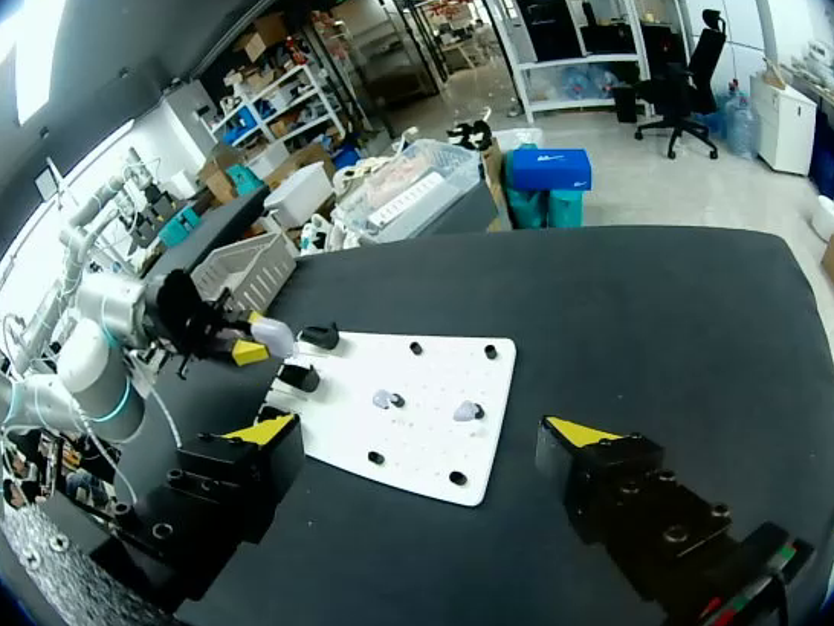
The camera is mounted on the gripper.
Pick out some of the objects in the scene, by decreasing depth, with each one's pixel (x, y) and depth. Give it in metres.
- cardboard box: [213, 174]; 2.822 m
- cardboard box: [312, 153]; 2.749 m
- teal bin: [182, 223]; 1.713 m
- teal bin: [565, 206]; 1.146 m
- blue box: [529, 168]; 1.136 m
- clear plastic bin: [396, 202]; 0.847 m
- white plastic basket: [254, 271]; 0.514 m
- white pegboard: [417, 414]; 0.286 m

